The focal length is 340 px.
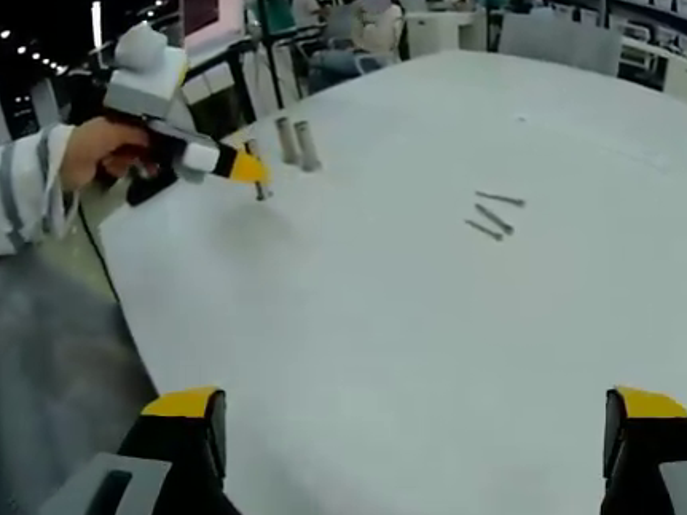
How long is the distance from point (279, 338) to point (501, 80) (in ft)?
2.385

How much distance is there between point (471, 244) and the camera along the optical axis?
0.278 metres

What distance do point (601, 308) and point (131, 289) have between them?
462 mm

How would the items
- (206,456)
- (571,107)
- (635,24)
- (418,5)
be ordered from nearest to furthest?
(206,456), (571,107), (635,24), (418,5)

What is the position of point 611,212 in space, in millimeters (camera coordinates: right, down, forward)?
(271, -45, 265)

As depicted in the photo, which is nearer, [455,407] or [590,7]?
[455,407]

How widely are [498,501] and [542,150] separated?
41.1 cm

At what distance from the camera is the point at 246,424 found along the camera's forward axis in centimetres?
20.2

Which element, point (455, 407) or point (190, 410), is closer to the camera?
point (190, 410)

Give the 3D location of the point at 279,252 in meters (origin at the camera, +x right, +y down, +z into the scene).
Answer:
(-0.062, -0.004, 0.325)

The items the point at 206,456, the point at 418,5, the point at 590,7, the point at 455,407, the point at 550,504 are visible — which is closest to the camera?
the point at 206,456

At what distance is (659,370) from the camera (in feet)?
0.477

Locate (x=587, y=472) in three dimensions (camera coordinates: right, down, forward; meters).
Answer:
(0.129, 0.126, 0.124)

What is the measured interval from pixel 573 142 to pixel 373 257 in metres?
0.349

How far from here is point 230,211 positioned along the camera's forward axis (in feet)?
1.334

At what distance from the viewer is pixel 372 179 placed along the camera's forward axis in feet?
1.281

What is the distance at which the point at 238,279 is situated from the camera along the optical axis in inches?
12.15

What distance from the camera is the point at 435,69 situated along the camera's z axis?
77.2 cm

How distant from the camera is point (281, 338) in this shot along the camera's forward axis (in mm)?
249

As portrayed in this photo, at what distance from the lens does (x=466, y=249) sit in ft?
0.902

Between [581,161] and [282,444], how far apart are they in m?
0.444

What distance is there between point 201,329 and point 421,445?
20.1 cm
